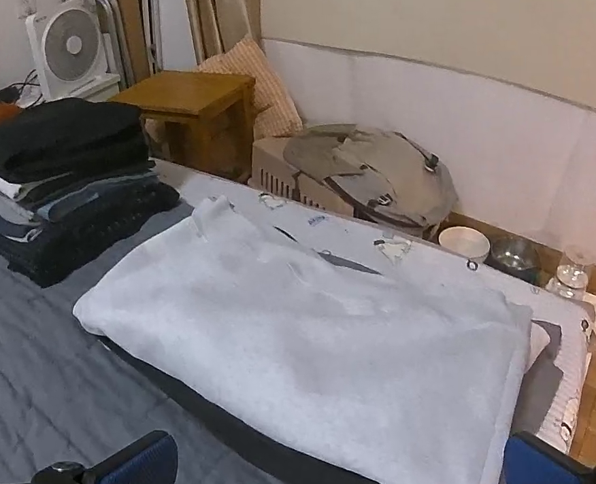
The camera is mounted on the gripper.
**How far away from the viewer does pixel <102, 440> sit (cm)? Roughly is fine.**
50

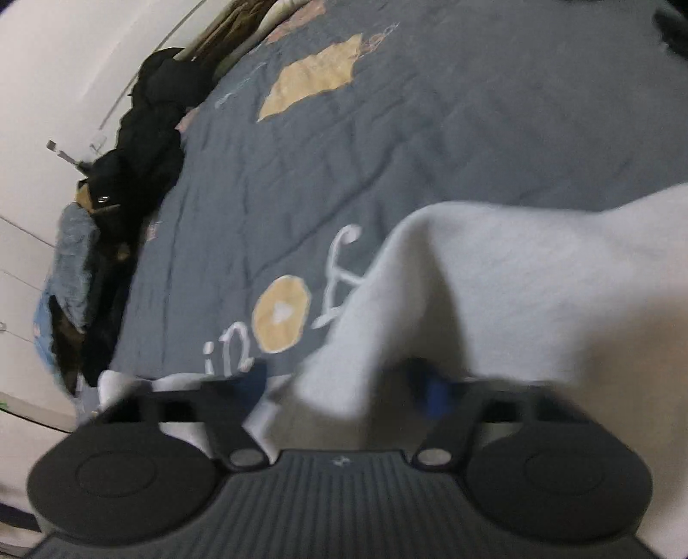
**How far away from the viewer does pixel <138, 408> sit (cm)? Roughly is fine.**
7

